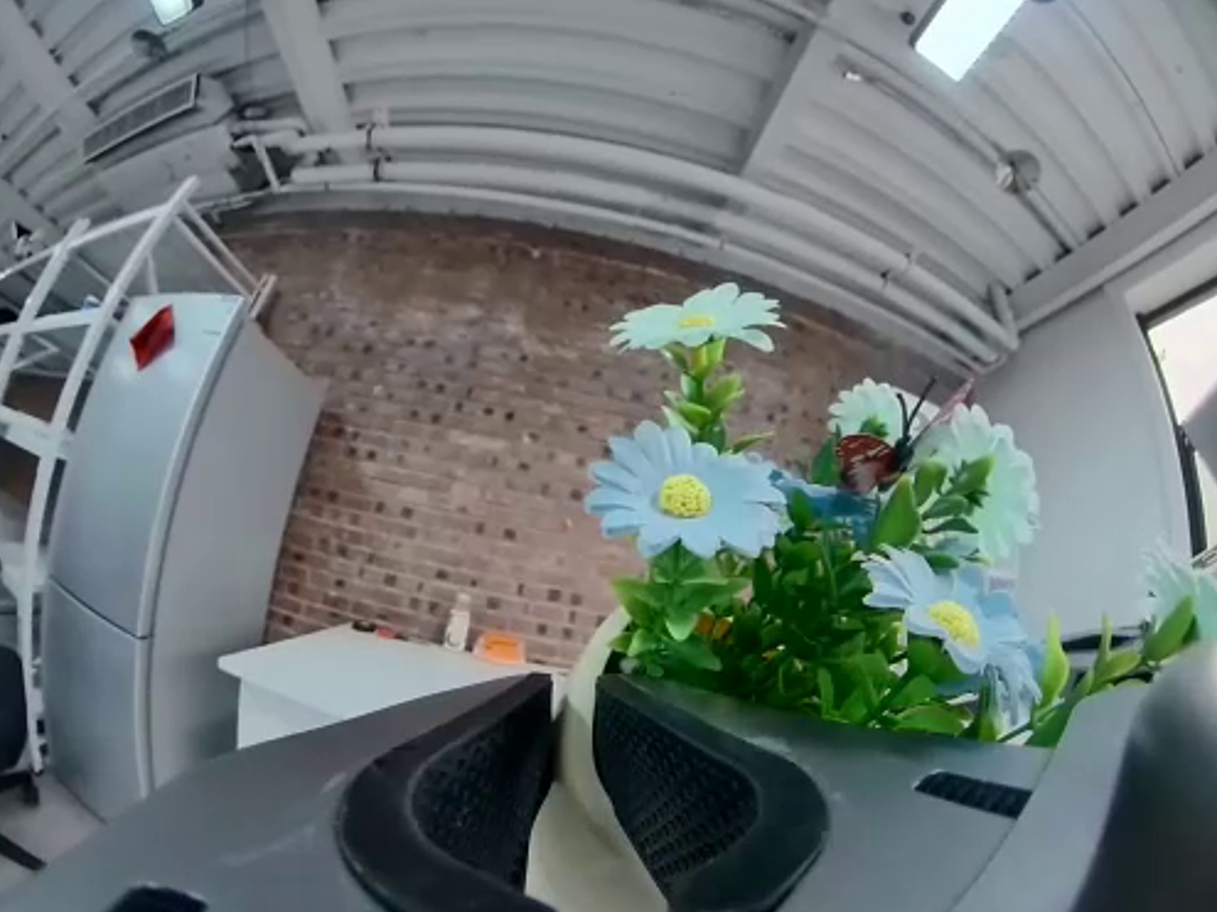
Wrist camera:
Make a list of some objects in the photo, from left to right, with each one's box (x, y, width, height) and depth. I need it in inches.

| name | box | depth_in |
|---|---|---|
| small white bottle | [443, 592, 27, 59] | 42.2 |
| orange object | [475, 632, 51, 32] | 42.3 |

